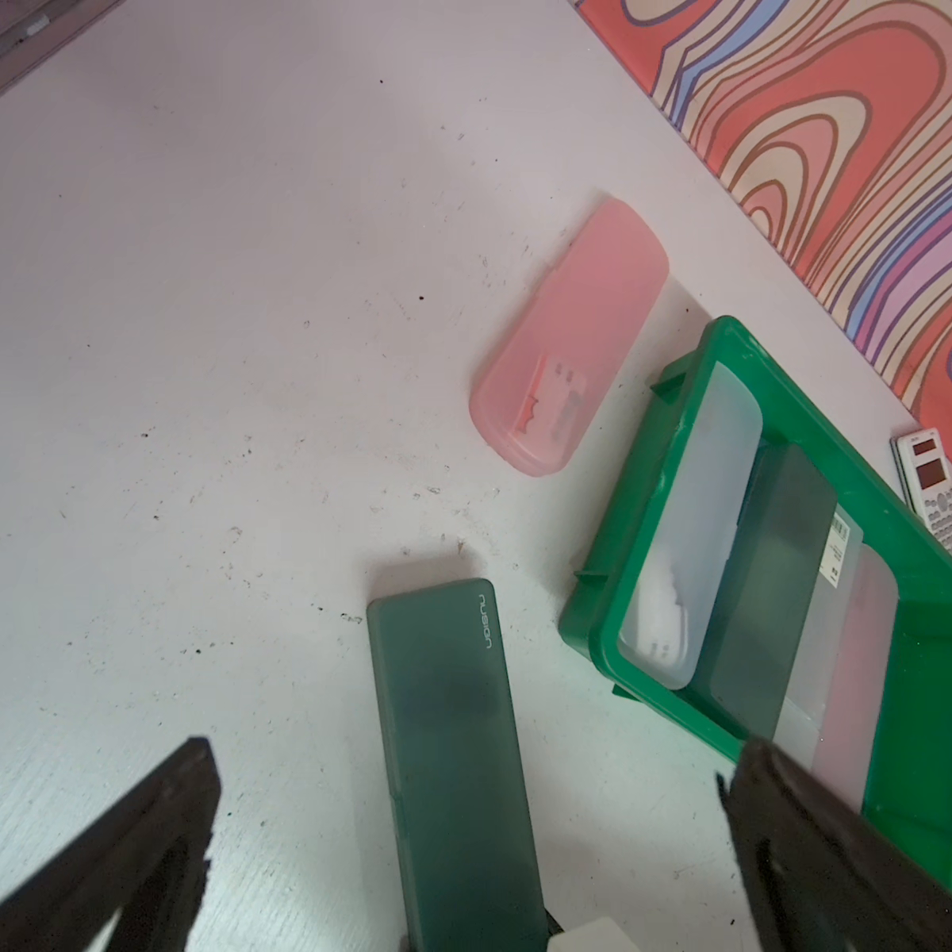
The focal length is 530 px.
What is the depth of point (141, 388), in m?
0.26
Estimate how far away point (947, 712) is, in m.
0.44
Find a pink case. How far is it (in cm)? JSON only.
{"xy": [551, 371], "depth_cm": 34.6}
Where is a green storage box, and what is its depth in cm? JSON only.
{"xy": [916, 785], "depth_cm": 43.2}
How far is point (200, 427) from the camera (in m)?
0.27
